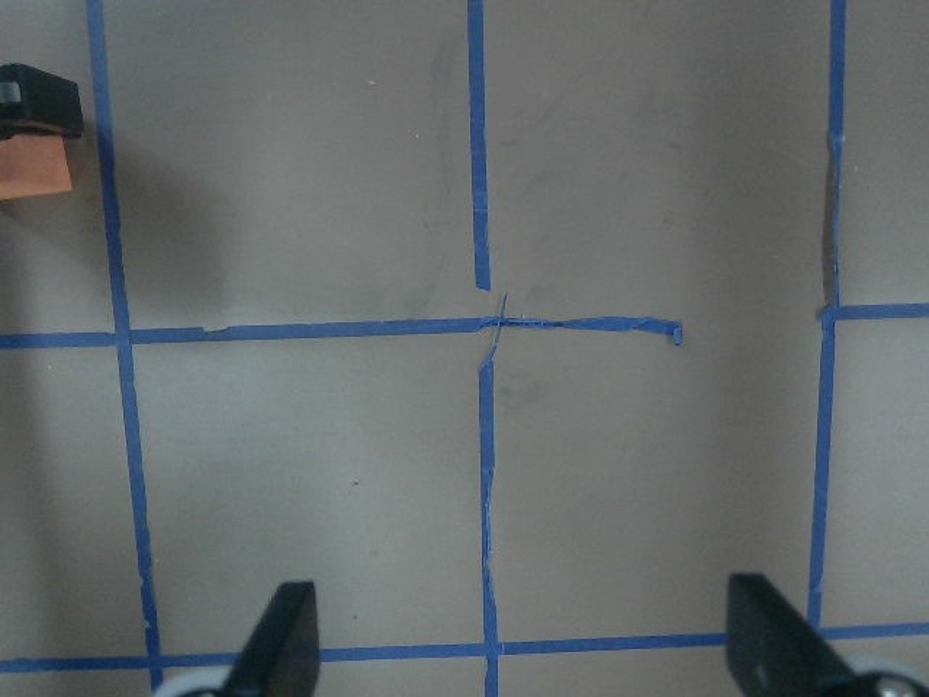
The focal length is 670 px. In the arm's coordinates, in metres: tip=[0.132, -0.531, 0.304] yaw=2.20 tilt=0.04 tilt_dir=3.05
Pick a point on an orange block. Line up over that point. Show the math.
Orange block: at (34, 163)
Where the gripper would land: (476, 403)
Gap right in the image ≈ -0.277 m
Gap up in the image ≈ 0.163 m
Image right, in the arm's axes = (cos(yaw), sin(yaw)) = (cos(2.20), sin(2.20)) = (-0.589, 0.808)
Image up, in the arm's axes = (-sin(yaw), cos(yaw)) = (-0.808, -0.589)
Move = gap right * image right + gap up * image up = -0.277 * (-0.589, 0.808) + 0.163 * (-0.808, -0.589) = (0.031, -0.320) m
New position = tip + move = (0.132, -0.531) + (0.031, -0.320) = (0.163, -0.851) m
Distance to move = sqrt(0.031^2 + (-0.320)^2) = 0.321 m
Lined up to begin with (within 0.02 m)? 0.321 >= 0.02, so no
